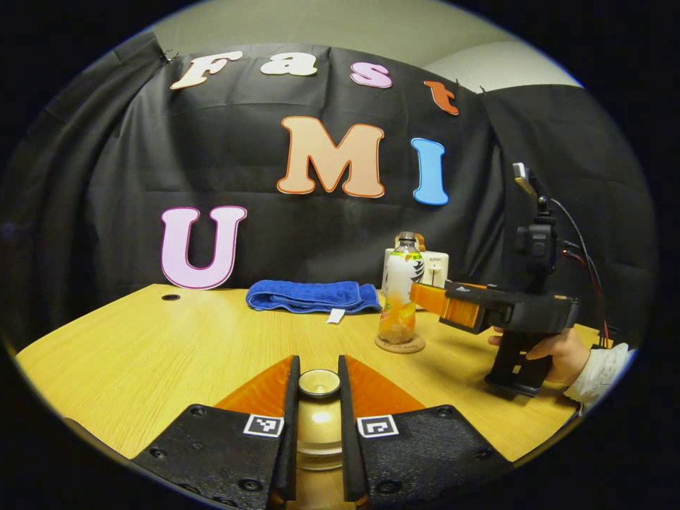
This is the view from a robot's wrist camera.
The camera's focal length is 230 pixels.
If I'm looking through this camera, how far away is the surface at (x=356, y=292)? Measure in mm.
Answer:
652
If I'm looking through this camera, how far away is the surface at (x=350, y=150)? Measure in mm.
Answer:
834
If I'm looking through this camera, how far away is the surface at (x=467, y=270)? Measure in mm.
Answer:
1063
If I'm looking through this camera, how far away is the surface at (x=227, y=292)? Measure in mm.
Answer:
694
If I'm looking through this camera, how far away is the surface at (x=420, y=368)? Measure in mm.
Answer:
292
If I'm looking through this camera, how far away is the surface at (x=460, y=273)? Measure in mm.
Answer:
1058
